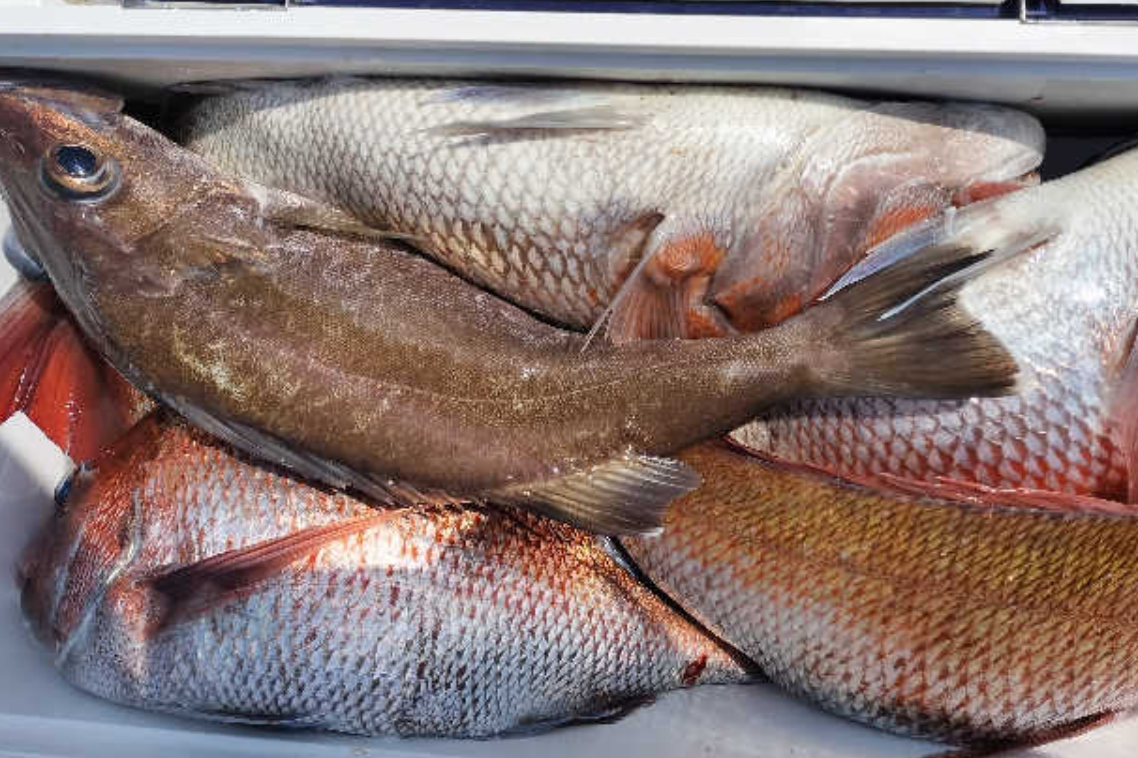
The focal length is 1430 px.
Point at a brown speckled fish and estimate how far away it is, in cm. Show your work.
Pixel: (408, 327)
Edge pixels: (17, 229), (1009, 387)
Size in the image = √((1009 - 17)² + (387 - 229)²) = 1005 px
True size ≈ 44.0 cm
Depth = focal length · true size / size in the image = 1430 · 44.0 / 1005 = 62.6 cm
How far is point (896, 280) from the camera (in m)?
0.611
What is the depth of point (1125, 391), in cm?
63.9
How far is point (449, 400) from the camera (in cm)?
61.9
